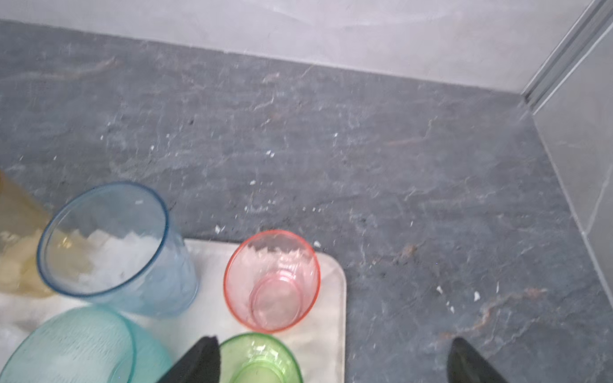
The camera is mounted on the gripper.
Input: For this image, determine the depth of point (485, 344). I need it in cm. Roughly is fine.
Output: 33 cm
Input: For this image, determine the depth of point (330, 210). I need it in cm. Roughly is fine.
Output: 41 cm
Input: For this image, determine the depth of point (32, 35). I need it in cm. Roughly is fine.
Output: 56 cm
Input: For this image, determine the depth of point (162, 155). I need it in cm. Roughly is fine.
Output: 45 cm
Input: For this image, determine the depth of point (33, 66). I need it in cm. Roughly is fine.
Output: 52 cm
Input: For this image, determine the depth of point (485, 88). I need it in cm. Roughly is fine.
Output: 55 cm
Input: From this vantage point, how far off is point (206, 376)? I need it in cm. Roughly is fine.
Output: 9 cm
